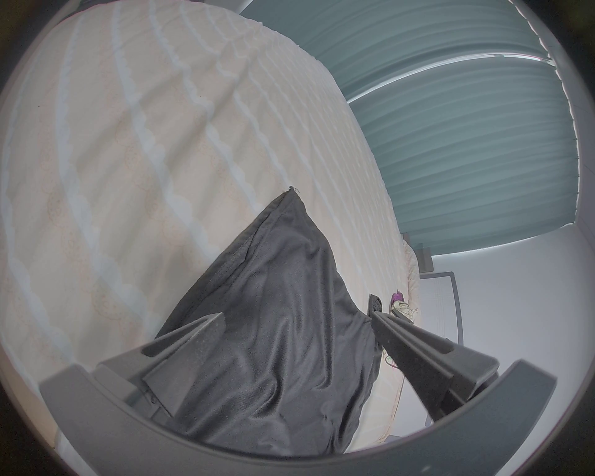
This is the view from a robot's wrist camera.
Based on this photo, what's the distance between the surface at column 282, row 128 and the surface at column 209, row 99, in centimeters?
About 13.3 cm.
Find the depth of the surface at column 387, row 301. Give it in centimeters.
About 56.8 cm.
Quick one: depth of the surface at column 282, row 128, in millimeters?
It's roughly 247 mm from the lens.
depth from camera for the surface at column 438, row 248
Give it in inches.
About 57.9 in from the camera.
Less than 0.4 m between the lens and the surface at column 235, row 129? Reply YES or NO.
YES.
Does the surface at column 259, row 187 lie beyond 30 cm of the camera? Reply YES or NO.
NO.
